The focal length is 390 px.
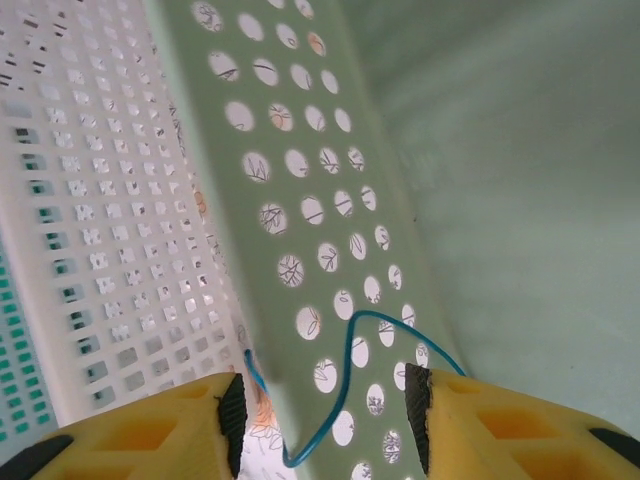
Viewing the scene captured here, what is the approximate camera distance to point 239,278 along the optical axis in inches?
3.72

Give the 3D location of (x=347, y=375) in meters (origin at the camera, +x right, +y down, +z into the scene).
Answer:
(0.007, 0.038, 0.108)

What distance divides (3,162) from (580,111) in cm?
18.7

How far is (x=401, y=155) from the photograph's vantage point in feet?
0.495

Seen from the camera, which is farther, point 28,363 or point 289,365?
point 28,363

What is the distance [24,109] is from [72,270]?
0.210 ft

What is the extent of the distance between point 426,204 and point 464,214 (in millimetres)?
15

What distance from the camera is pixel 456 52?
13.1cm

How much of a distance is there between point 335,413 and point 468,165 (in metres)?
0.092

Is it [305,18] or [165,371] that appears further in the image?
[165,371]

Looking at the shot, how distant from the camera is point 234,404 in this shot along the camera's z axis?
84 millimetres

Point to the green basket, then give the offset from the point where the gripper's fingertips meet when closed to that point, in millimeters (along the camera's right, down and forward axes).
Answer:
(450, 149), offset (44, -68, 45)

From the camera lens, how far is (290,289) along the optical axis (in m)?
0.102

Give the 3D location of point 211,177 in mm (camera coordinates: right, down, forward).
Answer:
(-27, -15, 95)

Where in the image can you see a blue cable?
(348, 351)

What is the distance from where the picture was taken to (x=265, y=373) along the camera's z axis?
0.096 metres

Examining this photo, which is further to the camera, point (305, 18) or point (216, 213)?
point (305, 18)

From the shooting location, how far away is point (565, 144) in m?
0.117

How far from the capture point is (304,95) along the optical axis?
12.6 centimetres
